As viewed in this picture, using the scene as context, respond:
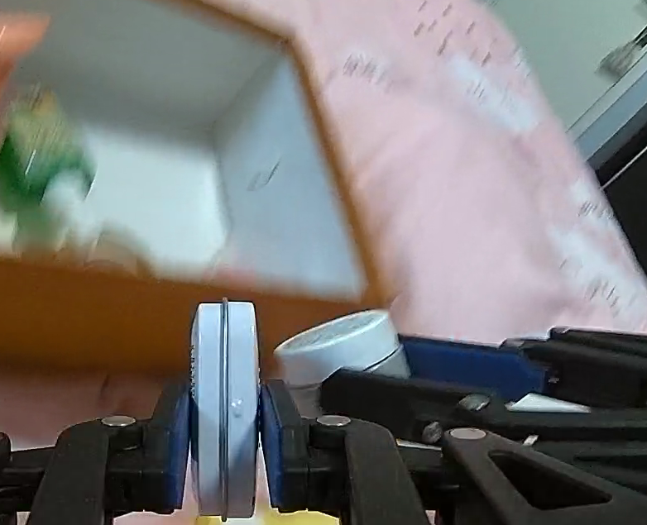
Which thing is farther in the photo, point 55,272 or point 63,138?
point 63,138

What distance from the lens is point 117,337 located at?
280 millimetres

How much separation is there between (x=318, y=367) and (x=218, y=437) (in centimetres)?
4.0

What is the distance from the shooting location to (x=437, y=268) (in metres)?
0.388

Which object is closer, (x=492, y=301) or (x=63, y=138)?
(x=63, y=138)

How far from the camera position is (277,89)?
420 millimetres

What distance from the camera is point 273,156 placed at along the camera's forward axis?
0.414 metres

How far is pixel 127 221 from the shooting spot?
38.0 cm

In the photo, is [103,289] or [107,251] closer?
[103,289]

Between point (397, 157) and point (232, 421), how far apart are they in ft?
1.148

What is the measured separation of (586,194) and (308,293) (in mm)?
915

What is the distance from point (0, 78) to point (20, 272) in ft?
0.392

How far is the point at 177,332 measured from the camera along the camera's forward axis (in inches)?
11.45

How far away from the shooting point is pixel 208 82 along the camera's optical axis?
43.6 cm

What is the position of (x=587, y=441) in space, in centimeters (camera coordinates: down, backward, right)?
(4.4, -14.0, 6.7)

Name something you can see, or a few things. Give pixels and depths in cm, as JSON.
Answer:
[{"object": "flat round white tin", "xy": [224, 400], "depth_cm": 13.7}]

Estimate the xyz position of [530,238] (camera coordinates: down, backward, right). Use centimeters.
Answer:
(-1.7, -44.2, 15.5)

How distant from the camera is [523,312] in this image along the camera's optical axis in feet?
1.265
